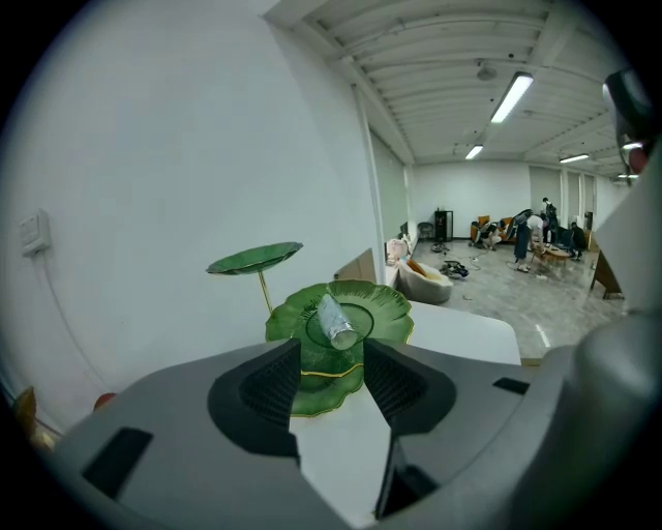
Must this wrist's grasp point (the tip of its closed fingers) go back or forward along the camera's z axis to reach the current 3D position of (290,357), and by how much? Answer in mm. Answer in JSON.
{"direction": "back", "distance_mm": 37}

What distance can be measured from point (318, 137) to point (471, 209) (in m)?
5.285

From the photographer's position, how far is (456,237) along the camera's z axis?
13.897ft

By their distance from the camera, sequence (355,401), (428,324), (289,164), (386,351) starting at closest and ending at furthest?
1. (386,351)
2. (355,401)
3. (428,324)
4. (289,164)

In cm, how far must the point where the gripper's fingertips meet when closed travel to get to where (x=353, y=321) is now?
12.5

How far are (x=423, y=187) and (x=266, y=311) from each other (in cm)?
551.5

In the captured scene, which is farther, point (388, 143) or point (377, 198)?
point (388, 143)

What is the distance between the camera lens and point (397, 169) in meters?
3.211

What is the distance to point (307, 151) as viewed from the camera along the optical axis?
27.70 inches

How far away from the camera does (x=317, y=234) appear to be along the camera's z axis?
31.48 inches

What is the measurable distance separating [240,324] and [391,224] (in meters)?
2.680

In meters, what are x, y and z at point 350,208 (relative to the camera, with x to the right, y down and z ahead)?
(0.119, -0.384, 1.079)

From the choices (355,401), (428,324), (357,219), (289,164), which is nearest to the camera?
(355,401)

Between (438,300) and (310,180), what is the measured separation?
7.181 ft

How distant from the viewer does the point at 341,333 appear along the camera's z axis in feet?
0.547

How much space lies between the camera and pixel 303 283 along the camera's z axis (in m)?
0.735

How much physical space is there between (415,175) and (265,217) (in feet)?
17.747

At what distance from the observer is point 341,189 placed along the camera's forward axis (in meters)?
0.988

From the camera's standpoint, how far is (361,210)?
1235 millimetres

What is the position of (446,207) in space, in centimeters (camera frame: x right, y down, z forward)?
(353.9, -171.7, 413.7)

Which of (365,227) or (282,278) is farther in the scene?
(365,227)

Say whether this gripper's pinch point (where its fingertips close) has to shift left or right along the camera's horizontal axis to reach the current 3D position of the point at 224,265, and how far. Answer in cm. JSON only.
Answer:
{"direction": "left", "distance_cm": 20.9}

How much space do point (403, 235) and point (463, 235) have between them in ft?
8.538

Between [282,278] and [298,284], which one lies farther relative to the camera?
[298,284]

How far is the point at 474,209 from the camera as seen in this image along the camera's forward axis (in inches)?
144.39

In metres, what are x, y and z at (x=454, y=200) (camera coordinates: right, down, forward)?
(3.732, -1.911, 3.925)

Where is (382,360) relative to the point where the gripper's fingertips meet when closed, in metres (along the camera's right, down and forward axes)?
(0.018, -0.001, -0.037)
